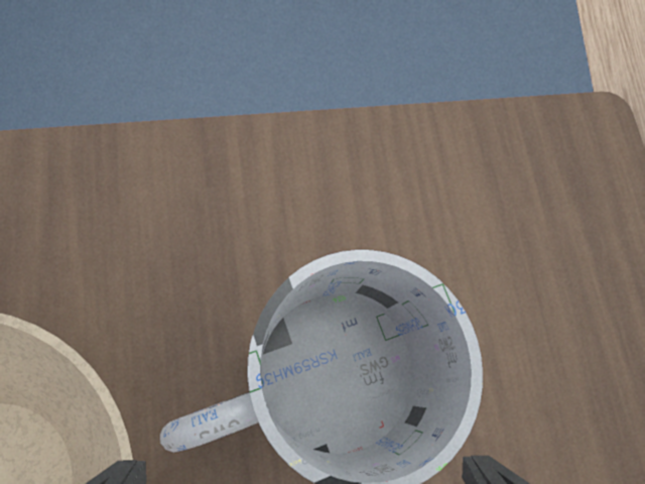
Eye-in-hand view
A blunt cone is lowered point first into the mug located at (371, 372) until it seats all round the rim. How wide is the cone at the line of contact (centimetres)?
Roughly 7.0 cm.

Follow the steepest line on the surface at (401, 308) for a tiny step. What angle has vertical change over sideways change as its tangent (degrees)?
Roughly 89 deg.

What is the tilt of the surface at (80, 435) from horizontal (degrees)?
Roughly 52 deg.

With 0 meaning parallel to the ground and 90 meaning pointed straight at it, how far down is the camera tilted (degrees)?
Roughly 73 deg.

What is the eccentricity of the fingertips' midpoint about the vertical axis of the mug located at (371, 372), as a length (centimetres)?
Roughly 3.5 cm.

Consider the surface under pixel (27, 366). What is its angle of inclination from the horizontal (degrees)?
Roughly 54 deg.

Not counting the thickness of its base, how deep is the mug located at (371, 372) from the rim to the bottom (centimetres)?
Roughly 6.3 cm.

